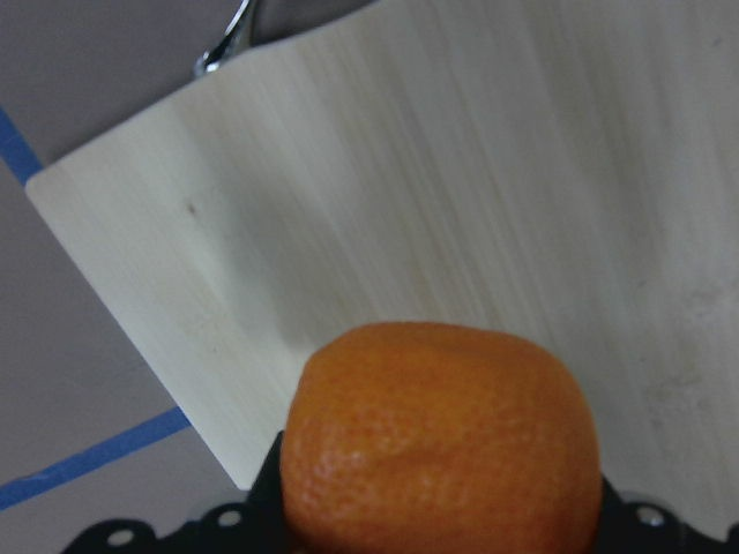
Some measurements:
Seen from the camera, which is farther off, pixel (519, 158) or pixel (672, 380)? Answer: Pixel (672, 380)
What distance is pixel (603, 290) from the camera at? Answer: 6.5 inches
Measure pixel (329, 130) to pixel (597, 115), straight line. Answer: 2.9 inches
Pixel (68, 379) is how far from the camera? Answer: 7.7 inches
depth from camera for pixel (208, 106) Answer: 5.8 inches
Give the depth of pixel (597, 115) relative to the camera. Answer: 5.7 inches
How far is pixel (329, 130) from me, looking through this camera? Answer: 5.9 inches
